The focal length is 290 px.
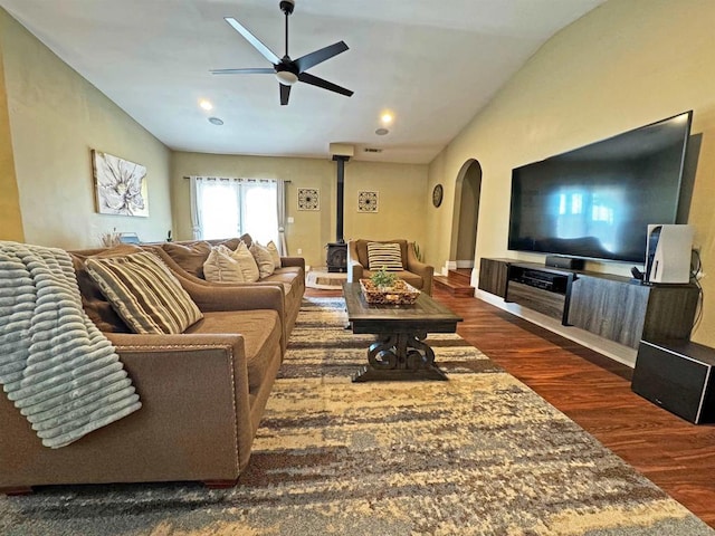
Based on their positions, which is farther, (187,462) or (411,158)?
(411,158)

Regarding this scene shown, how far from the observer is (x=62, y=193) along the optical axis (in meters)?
3.16

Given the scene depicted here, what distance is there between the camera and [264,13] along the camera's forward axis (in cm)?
281

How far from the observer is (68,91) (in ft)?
10.7

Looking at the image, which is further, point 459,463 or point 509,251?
point 509,251

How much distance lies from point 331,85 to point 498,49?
2.04m

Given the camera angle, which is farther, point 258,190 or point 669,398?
point 258,190

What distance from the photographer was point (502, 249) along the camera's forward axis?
3.88m

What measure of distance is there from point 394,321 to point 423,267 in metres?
1.82

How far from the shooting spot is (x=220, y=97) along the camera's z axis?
4.14m

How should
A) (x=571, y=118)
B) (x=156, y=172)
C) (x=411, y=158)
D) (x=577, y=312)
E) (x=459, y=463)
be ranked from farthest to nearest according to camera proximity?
1. (x=411, y=158)
2. (x=156, y=172)
3. (x=571, y=118)
4. (x=577, y=312)
5. (x=459, y=463)

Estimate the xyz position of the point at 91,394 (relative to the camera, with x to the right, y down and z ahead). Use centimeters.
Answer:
(-84, 40, 92)

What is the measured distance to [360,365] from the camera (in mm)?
2152

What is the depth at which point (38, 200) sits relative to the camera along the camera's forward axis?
9.37ft

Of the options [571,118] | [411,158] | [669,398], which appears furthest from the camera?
[411,158]

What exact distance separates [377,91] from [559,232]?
295cm

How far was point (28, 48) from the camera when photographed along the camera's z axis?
9.06ft

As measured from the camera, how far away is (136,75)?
11.8 ft

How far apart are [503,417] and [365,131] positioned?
487 centimetres

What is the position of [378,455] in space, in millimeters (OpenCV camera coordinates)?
(92, 836, 1308)

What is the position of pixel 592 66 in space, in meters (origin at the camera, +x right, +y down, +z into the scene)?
(2.17, -1.86, 2.70)

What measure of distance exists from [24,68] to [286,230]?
4226 mm

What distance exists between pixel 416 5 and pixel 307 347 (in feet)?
10.7
